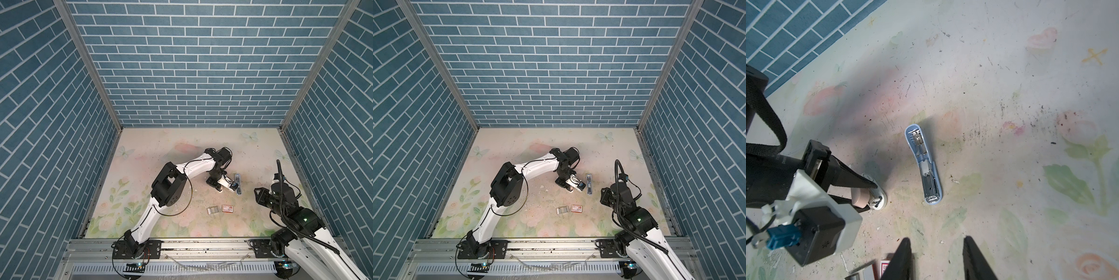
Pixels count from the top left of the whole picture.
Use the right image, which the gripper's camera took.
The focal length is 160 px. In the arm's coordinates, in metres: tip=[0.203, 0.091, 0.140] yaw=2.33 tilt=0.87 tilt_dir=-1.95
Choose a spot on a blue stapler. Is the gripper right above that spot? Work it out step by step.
Blue stapler: pixel (926, 170)
Spot straight below the gripper: (979, 224)
Gap right in the picture: about -0.069 m
Gap up in the picture: about 0.067 m
Picture right, in the arm's axes = (cos(yaw), sin(yaw)) = (cos(2.33), sin(2.33)) = (-0.688, 0.725)
Picture up, in the arm's axes = (-sin(yaw), cos(yaw)) = (-0.725, -0.688)
Move = gap right * picture right + gap up * picture up = -0.069 * (-0.688, 0.725) + 0.067 * (-0.725, -0.688) = (-0.001, -0.096) m
Target = tip + move = (0.203, 0.091) + (-0.001, -0.096) = (0.202, -0.005) m
Length of the move = sqrt((-0.001)^2 + (-0.096)^2) = 0.096 m
Lined up (within 0.02 m)? 0.096 >= 0.02, so no
